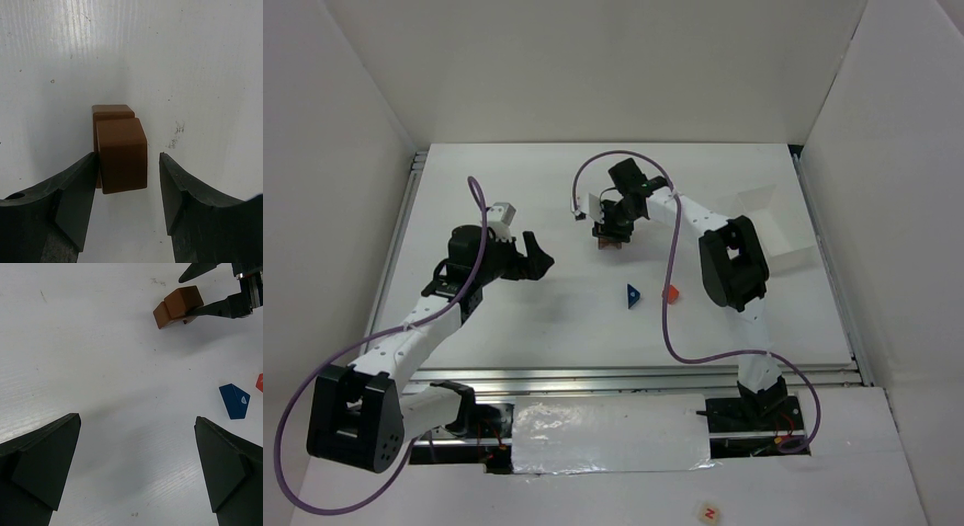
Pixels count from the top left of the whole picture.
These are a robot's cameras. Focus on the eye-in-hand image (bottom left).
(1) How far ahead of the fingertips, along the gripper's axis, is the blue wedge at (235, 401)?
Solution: 124 millimetres.
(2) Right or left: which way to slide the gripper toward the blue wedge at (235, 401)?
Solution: Right.
